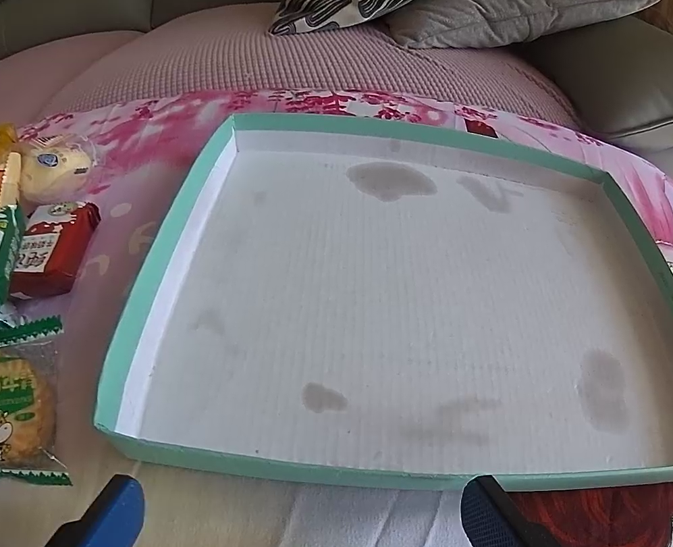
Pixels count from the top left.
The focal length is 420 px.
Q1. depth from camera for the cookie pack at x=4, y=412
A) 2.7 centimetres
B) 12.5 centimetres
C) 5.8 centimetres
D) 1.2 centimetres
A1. B

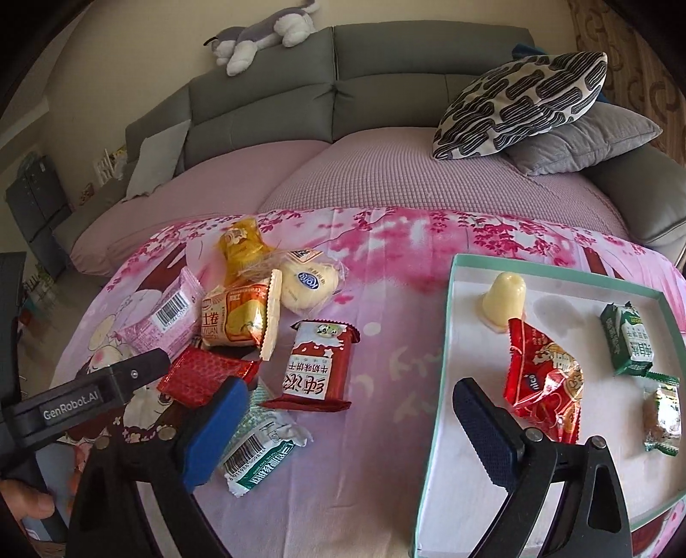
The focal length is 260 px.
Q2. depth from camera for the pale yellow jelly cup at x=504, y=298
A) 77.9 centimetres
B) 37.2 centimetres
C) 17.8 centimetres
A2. C

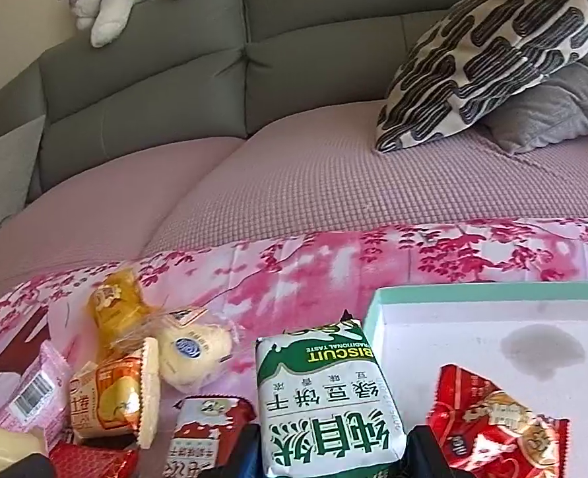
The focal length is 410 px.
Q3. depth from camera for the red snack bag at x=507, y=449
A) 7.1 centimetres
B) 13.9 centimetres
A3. B

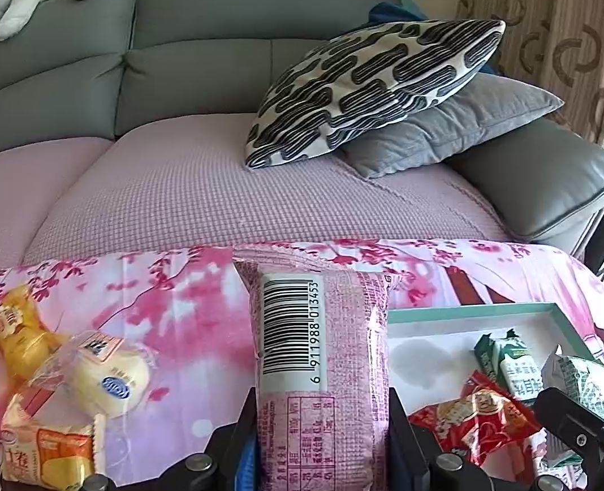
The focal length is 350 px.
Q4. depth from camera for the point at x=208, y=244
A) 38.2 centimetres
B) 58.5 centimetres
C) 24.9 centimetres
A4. A

